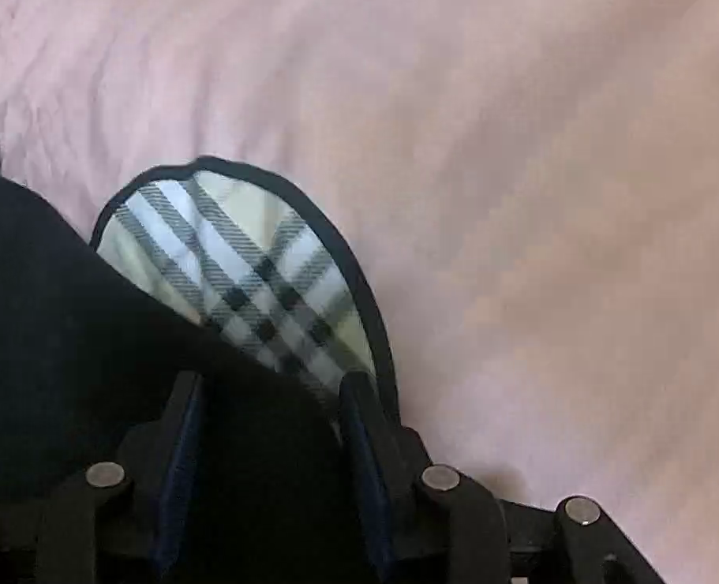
Any idea how far the spot at pixel (625, 503) is from the spot at pixel (421, 305)? Measure in centimeters. -> 7.4 centimetres
Looking at this photo, would you say the spot at pixel (342, 320) is nearer to the camera than the spot at pixel (537, 512)? -> nope
Could you tell me how far apart the spot at pixel (604, 481) and the spot at pixel (342, 320) really are? Measure in centimeters. -> 7.9 centimetres
how far away is the spot at pixel (113, 114) from the camera in this shot
Measure in centimeters. -> 15.8 centimetres
Checking: how far is the spot at pixel (625, 503) from my camera right now? Measure in centimeters. -> 9.7 centimetres
please estimate depth for the spot at pixel (155, 316)
Measure in centimeters. -> 12.3 centimetres
